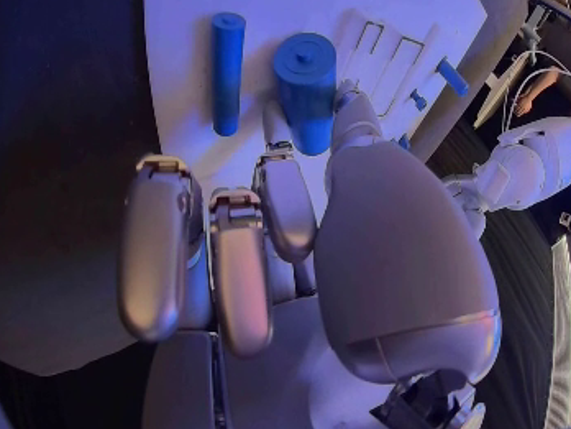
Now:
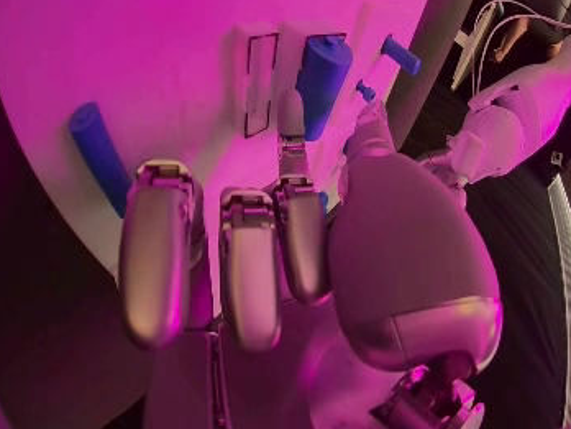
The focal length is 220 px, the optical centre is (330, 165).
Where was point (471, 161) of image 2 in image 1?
[496, 190]
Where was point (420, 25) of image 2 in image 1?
[466, 56]
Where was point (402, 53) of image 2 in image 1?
[453, 75]
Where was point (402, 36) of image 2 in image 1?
[453, 62]
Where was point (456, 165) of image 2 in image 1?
[482, 190]
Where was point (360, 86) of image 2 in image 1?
[414, 94]
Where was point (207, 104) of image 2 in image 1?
hidden
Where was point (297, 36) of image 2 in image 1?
[394, 34]
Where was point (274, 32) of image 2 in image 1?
[381, 24]
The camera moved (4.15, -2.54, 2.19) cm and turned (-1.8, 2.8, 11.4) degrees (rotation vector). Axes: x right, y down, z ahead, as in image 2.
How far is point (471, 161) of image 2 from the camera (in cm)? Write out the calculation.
In image 1: (496, 190)
Lens distortion: too large to triangulate
Estimated depth ≈ 27.5 cm
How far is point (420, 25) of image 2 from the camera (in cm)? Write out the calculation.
In image 1: (466, 56)
Lens distortion: too large to triangulate
Estimated depth ≈ 30.8 cm
